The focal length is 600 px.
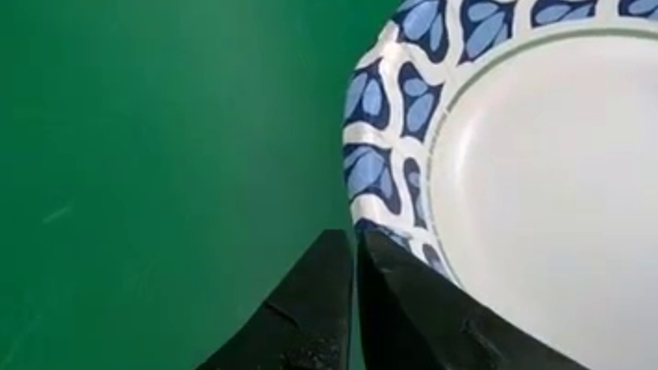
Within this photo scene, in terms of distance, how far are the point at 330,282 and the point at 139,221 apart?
0.15 m

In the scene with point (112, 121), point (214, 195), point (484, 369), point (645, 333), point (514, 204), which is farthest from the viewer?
point (112, 121)

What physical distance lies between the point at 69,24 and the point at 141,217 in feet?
0.36

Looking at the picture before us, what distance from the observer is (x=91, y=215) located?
22.3 centimetres

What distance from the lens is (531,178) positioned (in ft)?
0.65

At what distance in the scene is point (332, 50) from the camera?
240 millimetres

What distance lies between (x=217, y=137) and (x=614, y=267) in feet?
0.47

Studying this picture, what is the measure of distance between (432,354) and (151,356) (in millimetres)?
152

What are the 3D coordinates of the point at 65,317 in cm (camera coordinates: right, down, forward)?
(-9.2, 4.6, 20.7)

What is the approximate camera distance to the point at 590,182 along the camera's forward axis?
0.644 ft

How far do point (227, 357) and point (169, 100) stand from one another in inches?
7.61

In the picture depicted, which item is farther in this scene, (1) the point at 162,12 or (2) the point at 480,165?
(1) the point at 162,12

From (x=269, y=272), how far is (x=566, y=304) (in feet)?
0.30

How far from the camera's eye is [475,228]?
0.19m

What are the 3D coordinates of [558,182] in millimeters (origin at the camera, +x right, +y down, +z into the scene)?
(74, -1, 197)

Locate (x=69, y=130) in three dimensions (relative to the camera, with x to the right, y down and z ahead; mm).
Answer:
(-107, -23, 242)

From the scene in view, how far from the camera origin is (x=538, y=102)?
211mm

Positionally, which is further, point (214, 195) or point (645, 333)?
point (214, 195)

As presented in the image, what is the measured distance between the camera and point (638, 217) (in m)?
0.19

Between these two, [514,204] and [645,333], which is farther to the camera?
[514,204]

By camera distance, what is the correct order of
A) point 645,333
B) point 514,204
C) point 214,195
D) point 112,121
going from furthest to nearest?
1. point 112,121
2. point 214,195
3. point 514,204
4. point 645,333

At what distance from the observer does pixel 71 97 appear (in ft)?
0.82

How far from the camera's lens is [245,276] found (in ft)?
0.67
